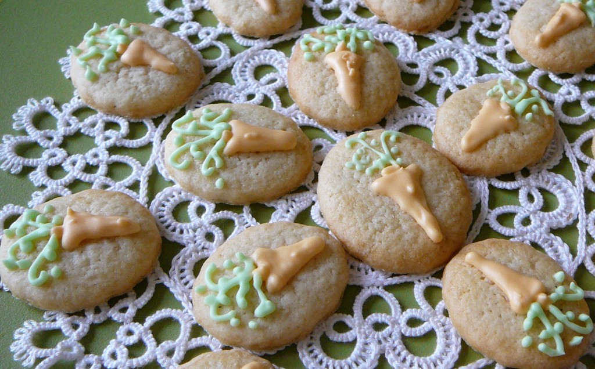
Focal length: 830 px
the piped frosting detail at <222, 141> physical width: 3.0 cm
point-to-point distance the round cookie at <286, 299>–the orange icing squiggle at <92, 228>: 7.9 cm
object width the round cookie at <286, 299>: 6.0 cm
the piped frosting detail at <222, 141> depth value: 33.3 cm
